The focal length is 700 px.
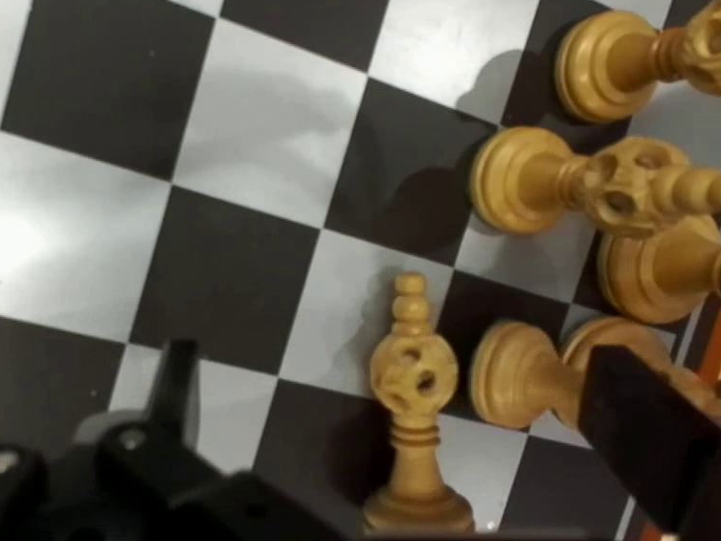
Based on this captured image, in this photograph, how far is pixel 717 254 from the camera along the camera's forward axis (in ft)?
0.624

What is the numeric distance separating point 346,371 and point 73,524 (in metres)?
0.092

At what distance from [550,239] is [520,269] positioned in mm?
12

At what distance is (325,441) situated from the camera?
185 millimetres

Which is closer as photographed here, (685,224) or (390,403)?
(390,403)

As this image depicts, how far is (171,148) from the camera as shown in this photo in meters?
0.160

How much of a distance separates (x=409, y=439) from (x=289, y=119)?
8.4 centimetres

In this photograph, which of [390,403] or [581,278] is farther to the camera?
[581,278]

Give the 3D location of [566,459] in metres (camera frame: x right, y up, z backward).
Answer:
(0.060, -0.056, -0.217)

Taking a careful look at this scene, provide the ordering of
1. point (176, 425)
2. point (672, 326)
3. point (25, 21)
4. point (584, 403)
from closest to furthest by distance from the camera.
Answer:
1. point (176, 425)
2. point (25, 21)
3. point (584, 403)
4. point (672, 326)

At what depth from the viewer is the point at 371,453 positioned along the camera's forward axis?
0.191m

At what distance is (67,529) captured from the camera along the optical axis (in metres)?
0.103

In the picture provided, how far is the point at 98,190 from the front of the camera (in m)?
0.155

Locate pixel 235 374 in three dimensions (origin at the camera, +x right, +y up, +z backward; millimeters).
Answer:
(-32, -26, -173)

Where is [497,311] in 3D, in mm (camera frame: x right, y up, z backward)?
(37, -12, -201)

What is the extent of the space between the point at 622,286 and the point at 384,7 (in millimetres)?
100

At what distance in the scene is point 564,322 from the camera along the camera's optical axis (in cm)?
21.0

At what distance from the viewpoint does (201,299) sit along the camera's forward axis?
16.7 cm

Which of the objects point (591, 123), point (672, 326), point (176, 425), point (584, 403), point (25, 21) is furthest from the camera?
point (672, 326)

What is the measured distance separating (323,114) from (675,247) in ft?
0.335

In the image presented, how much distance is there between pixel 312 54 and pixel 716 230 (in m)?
0.124

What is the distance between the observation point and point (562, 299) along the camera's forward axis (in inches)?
8.22

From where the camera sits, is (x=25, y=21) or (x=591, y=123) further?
(x=591, y=123)
